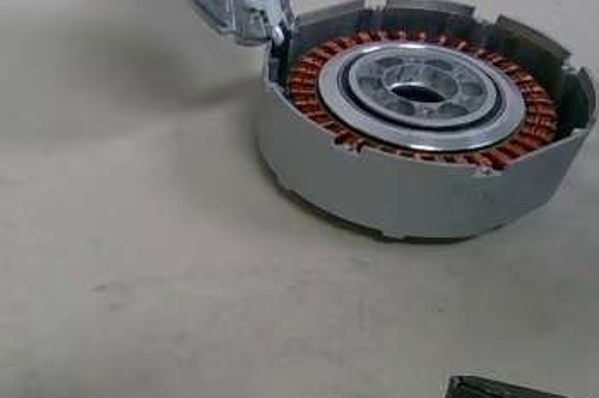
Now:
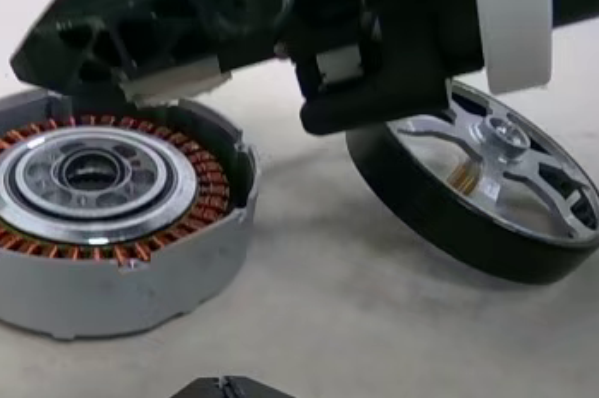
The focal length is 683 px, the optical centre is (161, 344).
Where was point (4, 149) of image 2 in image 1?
[328, 58]
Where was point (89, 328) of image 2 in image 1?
[418, 231]
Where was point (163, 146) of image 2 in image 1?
[485, 64]
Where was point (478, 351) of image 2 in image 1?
out of view
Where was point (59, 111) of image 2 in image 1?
[373, 25]
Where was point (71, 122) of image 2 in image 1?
[386, 36]
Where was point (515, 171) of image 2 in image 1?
out of view
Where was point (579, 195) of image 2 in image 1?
out of view
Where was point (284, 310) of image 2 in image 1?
out of view
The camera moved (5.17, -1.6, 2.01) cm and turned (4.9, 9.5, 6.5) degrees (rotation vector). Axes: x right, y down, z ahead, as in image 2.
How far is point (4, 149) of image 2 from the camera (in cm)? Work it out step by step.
Match in image 1: (328, 58)
Lens distortion: small
Corrected for the turn = (328, 58) rotated by (-4.9, -9.5, -6.5) degrees = (180, 120)
Shift in x = 180 - 4 = 176 px
Pixels from centre = 180 - 161 = 19 px
Depth = (focal length * move right - pixels from centre * move ahead) / shift = (683 * 5.17 - 19 * 2.01) / 176 = (3531.11 - 38.19) / 176 = 3492.92 / 176 = 19.8 cm
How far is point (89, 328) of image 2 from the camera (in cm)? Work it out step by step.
Match in image 1: (418, 231)
Lens distortion: small
Corrected for the turn = (418, 231) rotated by (-4.9, -9.5, -6.5) degrees = (283, 274)
Shift in x = 283 - 89 = 194 px
Pixels from centre = 283 - 161 = 122 px
Depth = (focal length * move right - pixels from centre * move ahead) / shift = (683 * 5.17 - 122 * 2.01) / 194 = (3531.11 - 245.22) / 194 = 3285.89 / 194 = 16.9 cm
